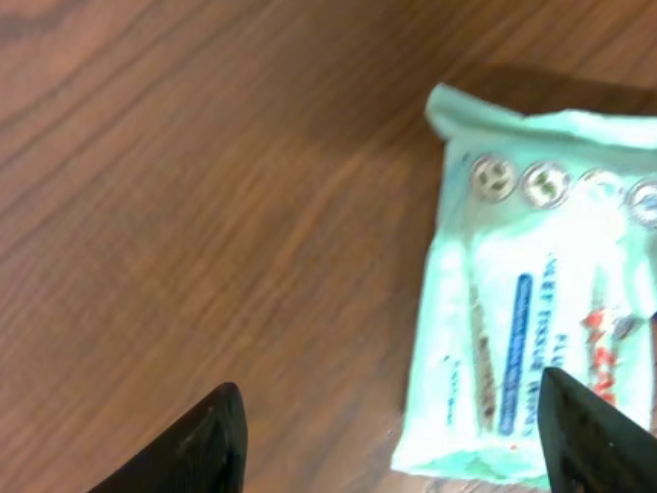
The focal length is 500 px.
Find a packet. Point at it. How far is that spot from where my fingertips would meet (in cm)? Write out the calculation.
Where the fingertips would meet: pixel (377, 420), depth: about 9.5 cm
Packet: pixel (552, 257), depth: about 14.8 cm
Forward = object depth - fingertip depth = 14.8 - 9.5 = 5.3 cm
Right of the fingertips: about 5.2 cm
Down from the fingertips: about -2.9 cm
Straight-line distance = sqrt(forward^2 + right^2 + down^2) = sqrt(5.3^2 + 5.2^2 + (-2.9)^2) = 8.0 cm
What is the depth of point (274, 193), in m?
0.197
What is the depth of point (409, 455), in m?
0.167
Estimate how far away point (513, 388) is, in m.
0.156
